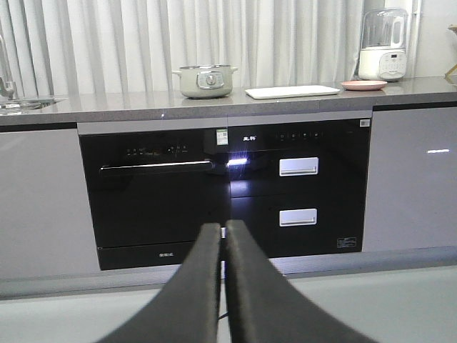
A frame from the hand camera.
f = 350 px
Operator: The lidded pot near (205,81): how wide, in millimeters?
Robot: 138mm
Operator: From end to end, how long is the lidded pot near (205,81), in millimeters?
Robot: 234mm
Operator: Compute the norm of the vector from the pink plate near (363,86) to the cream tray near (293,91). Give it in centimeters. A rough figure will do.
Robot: 30cm
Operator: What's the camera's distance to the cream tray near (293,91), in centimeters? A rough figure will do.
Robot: 158cm
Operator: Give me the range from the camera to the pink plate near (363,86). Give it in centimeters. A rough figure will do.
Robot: 154cm
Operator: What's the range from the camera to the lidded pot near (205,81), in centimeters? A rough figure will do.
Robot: 150cm
